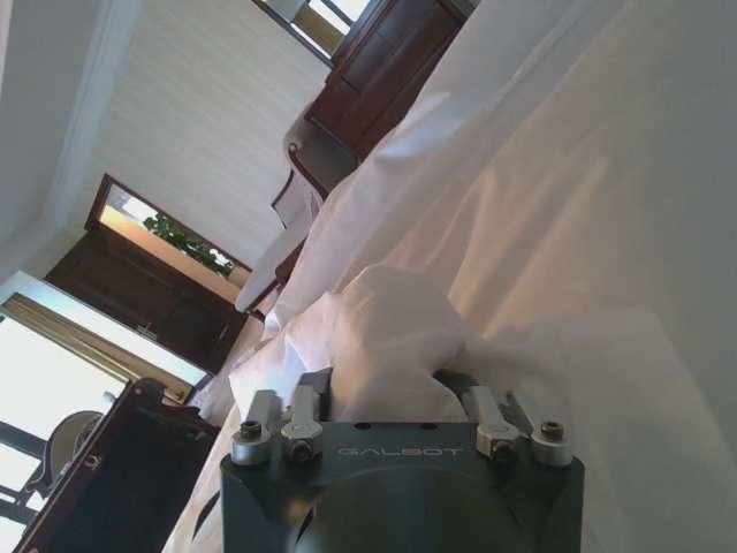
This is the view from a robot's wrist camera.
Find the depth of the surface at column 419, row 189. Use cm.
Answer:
Roughly 43.0 centimetres from the viewpoint.
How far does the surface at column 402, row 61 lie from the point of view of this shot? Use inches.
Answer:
Roughly 107.4 inches.
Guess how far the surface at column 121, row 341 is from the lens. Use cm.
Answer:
Maybe 479.1 centimetres.
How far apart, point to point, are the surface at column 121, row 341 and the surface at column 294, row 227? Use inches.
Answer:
approx 95.7 inches
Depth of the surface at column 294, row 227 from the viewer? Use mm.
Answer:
3935 millimetres.
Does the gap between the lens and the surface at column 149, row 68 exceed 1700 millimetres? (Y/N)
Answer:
Y
